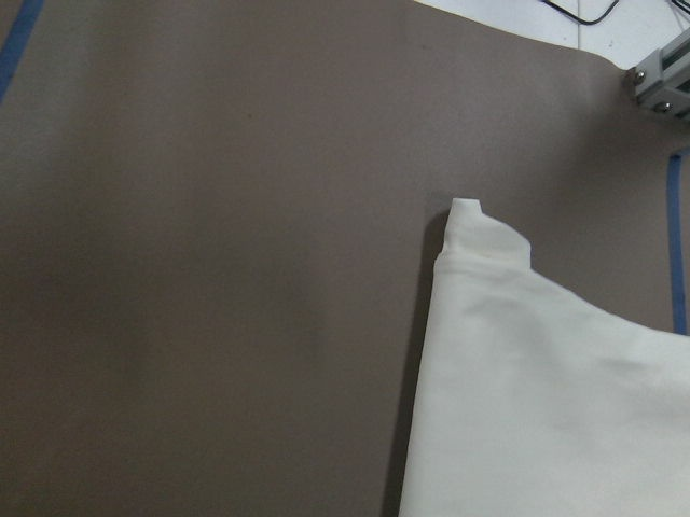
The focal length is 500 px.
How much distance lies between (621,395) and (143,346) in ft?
0.84

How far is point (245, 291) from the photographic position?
24.7cm

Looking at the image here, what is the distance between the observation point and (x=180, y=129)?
26.2 centimetres

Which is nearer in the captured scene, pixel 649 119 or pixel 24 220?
pixel 24 220

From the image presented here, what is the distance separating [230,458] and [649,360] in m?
0.24

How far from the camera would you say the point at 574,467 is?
263 millimetres

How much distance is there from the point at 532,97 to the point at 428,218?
0.12 metres

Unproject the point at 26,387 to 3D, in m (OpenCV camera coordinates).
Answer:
(-0.136, 0.054, 0.213)

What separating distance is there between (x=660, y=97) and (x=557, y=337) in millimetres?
184

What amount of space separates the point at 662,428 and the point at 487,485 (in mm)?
116

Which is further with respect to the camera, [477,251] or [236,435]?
[477,251]

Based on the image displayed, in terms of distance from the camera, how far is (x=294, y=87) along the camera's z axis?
0.28m

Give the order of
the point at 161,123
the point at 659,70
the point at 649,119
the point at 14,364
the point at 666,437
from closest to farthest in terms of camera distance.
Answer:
the point at 14,364
the point at 161,123
the point at 666,437
the point at 659,70
the point at 649,119

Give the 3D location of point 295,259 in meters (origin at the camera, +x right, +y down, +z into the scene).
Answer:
(-0.025, -0.001, 0.258)

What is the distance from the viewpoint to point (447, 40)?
1.059 feet

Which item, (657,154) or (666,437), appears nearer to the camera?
(666,437)

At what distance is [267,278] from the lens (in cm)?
25.1

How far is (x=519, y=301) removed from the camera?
0.926 feet

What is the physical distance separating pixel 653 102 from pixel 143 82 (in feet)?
1.06

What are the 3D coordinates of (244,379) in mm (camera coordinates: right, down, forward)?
(-47, 56, 235)

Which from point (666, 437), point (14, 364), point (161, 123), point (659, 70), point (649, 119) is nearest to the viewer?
point (14, 364)

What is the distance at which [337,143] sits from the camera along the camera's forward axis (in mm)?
282

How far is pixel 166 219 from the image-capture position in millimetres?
247
